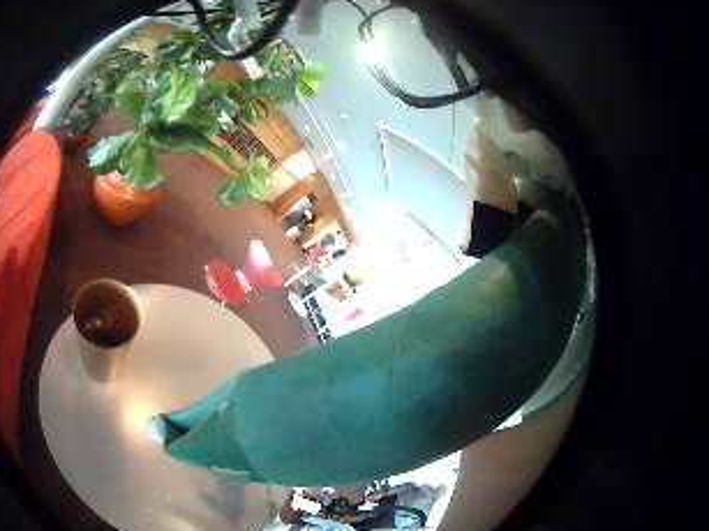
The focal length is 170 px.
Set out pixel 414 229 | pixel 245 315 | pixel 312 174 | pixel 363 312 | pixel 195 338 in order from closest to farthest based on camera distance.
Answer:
pixel 195 338 < pixel 245 315 < pixel 363 312 < pixel 414 229 < pixel 312 174

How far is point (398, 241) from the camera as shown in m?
4.768

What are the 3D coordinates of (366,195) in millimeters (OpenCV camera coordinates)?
(387, -1897, 4775)

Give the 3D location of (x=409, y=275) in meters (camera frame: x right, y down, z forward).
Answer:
(1.207, 0.199, 3.896)

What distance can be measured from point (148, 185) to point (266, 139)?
19.765ft

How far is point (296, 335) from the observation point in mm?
2443

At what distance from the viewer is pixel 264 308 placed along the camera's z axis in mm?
2098

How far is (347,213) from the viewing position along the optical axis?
6.218 metres

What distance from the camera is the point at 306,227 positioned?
23.024 feet

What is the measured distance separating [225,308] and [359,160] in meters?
4.203

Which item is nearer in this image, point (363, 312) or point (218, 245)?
point (218, 245)

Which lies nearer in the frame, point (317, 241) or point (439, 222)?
point (439, 222)

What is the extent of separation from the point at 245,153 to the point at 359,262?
541.2 cm

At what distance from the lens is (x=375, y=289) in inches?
153.99

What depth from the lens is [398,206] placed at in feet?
12.508

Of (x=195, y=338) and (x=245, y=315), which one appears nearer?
(x=195, y=338)

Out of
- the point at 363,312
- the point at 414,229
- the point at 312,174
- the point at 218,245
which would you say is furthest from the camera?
the point at 312,174

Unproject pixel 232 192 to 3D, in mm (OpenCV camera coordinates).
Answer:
(-1099, -770, 1346)

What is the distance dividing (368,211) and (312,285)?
2.751 metres

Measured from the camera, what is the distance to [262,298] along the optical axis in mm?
2194

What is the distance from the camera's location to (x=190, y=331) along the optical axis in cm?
35.3

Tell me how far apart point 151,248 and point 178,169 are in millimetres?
2648

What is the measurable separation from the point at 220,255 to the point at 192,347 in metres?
2.080
